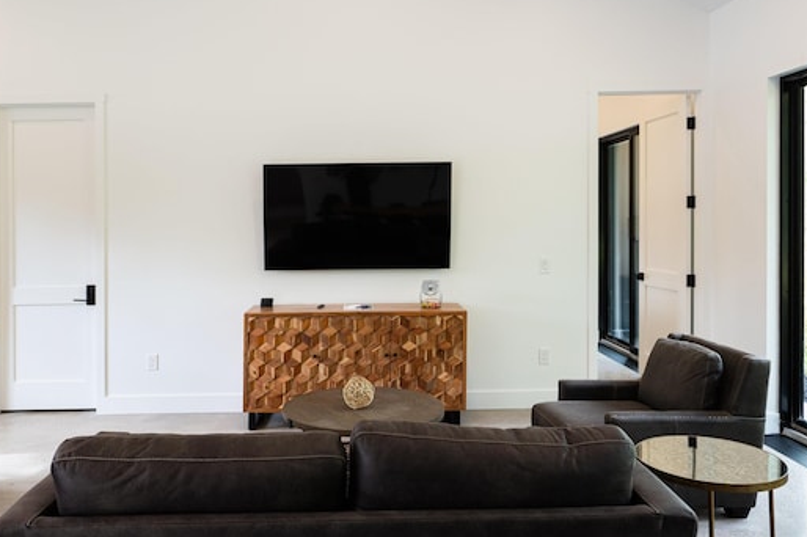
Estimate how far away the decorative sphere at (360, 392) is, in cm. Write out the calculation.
Edge pixels: (358, 375), (358, 410)
Real span ≈ 16.9 cm
Span in the image = 410 − 375 = 35 px
Focal length ≈ 600 px
Depth = focal length × real span ÷ span in the image = 600 × 16.9 ÷ 35 = 289.7 cm
